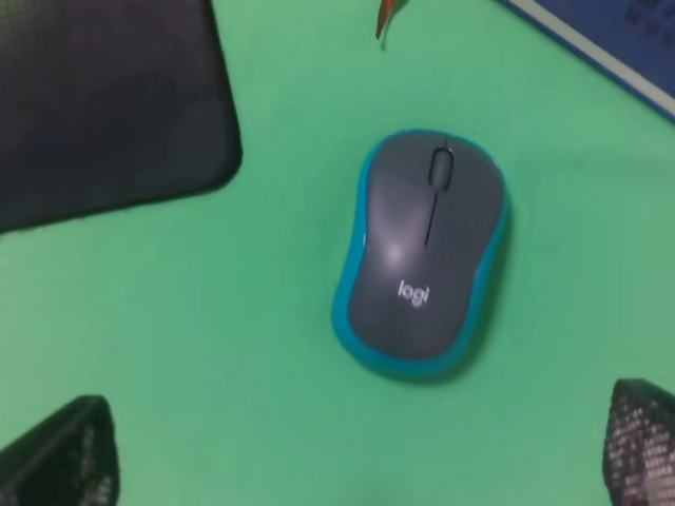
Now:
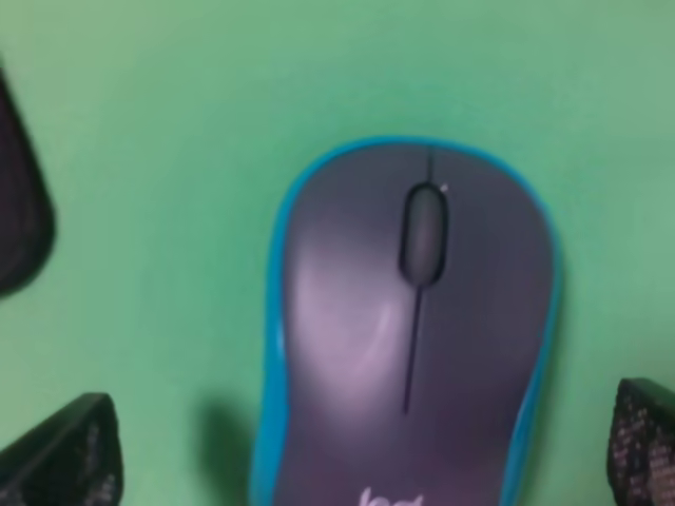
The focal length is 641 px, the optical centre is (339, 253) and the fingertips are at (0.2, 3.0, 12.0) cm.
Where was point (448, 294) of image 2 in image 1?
[451, 198]
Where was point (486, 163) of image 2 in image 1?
[473, 145]
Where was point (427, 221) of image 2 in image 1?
[443, 162]
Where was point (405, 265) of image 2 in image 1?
[431, 180]
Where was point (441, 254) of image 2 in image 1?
[449, 177]
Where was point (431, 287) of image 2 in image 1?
[443, 192]
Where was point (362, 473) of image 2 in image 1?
[399, 275]
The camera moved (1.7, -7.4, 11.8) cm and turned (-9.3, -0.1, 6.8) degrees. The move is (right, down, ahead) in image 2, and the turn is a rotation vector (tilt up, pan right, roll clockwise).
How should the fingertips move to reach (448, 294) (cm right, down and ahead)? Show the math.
Match in image 1: (451, 198)
Lens distortion: small
Without the rotation = (451, 198) rotated by (9.3, 0.1, -6.8) degrees = (442, 77)
Parallax in y = 77 - 294 = -217 px
Pixels from centre = 77 - 253 = -176 px
Depth = (focal length * move down - pixels from centre * move ahead) / parallax = (641 * (-7.4) - (-176) * 11.8) / (-217) = (-4743.4 - (-2076.8)) / (-217) = -2666.6 / (-217) = 12.3 cm
Right of the camera = (x - centre x) * depth / focal length = (448 - 339) * 12.3 / 641 = 2.1 cm
Down from the camera = (y - centre y) * depth / focal length = (294 - 253) * 12.3 / 641 = 0.8 cm
Offset = (right, down, depth) - fingertips = (2.1, 0.8, 12.3) - (0.2, 3.0, 12.0) = (1.9, -2.2, 0.3) cm
Between the fingers? no
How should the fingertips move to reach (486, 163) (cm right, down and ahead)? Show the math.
Match in image 1: (473, 145)
Lens distortion: small
Without the rotation = (473, 145) rotated by (9.3, 0.1, -6.8) degrees = (459, 18)
Parallax in y = 18 - 163 = -145 px
Pixels from centre = 18 - 253 = -235 px
Depth = (focal length * move down - pixels from centre * move ahead) / parallax = (641 * (-7.4) - (-235) * 11.8) / (-145) = (-4743.4 - (-2773)) / (-145) = -1970.4 / (-145) = 13.6 cm
Right of the camera = (x - centre x) * depth / focal length = (486 - 339) * 13.6 / 641 = 3.1 cm
Down from the camera = (y - centre y) * depth / focal length = (163 - 253) * 13.6 / 641 = -1.9 cm
Offset = (right, down, depth) - fingertips = (3.1, -1.9, 13.6) - (0.2, 3.0, 12.0) = (2.9, -4.9, 1.6) cm
Between the fingers? no
